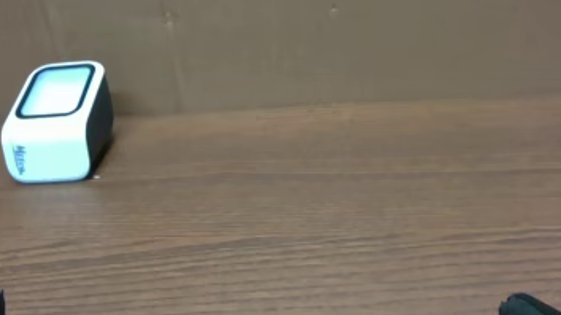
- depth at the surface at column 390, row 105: 618 millimetres
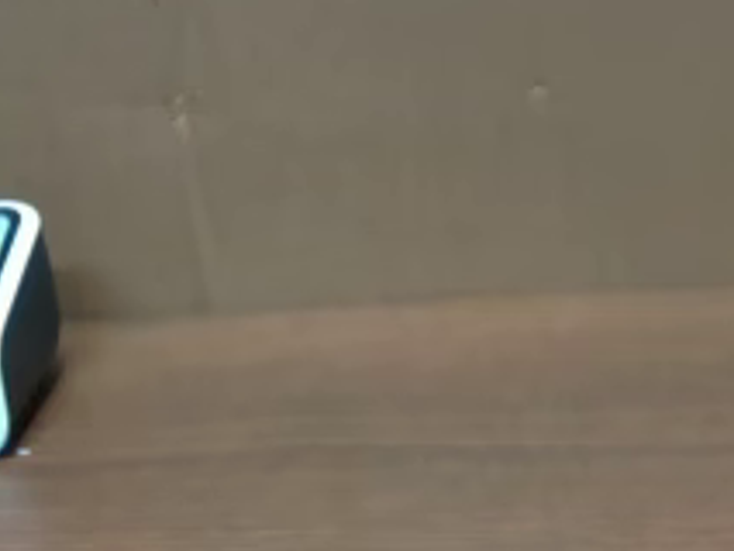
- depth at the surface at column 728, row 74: 580 millimetres
